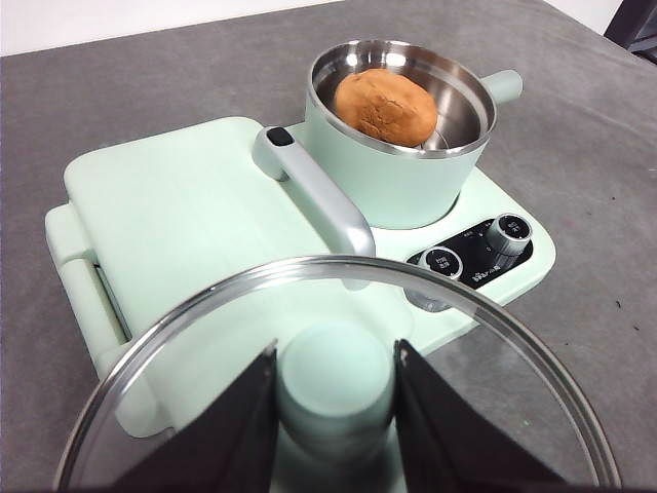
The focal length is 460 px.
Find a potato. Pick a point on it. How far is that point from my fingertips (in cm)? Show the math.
Where the fingertips would meet: at (339, 359), depth ≈ 12.3 cm
Potato: at (385, 106), depth ≈ 37.3 cm
Forward = object depth - fingertip depth = 37.3 - 12.3 = 25.0 cm
Right of the fingertips ≈ 3.8 cm
Down from the fingertips ≈ -14.2 cm
Distance = √(forward² + right² + down²) = √(25.0² + 3.8² + (-14.2)²) = 29.0 cm
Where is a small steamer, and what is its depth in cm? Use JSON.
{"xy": [395, 175], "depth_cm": 35.0}
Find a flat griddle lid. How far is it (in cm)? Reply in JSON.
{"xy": [165, 200], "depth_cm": 34.1}
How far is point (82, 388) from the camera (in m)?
0.334
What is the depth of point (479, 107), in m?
0.409
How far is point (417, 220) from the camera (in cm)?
39.7
